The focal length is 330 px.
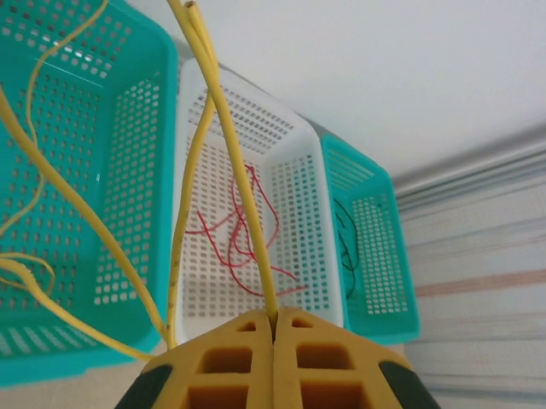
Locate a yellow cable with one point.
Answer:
(229, 145)

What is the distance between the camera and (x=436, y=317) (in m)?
0.814

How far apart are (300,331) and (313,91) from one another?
56.6 cm

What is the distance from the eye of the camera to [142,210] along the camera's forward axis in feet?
1.066

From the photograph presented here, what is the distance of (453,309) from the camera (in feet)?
2.598

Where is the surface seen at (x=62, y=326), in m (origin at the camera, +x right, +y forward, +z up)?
(-0.179, 0.285, -0.108)

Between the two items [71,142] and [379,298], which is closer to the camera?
[71,142]

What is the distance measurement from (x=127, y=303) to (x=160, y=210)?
0.089m

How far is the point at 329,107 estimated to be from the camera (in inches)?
24.87

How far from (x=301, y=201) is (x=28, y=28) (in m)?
0.403

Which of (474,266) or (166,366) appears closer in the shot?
(166,366)

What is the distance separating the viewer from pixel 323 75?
0.554 meters

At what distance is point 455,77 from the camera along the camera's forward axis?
57.4 centimetres

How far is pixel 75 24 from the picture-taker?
1.139 feet

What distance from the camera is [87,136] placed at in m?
0.381

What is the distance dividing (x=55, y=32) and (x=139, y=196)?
200 mm

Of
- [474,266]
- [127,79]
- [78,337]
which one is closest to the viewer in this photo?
[78,337]

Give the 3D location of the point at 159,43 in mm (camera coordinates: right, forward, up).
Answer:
(-125, 376, 182)
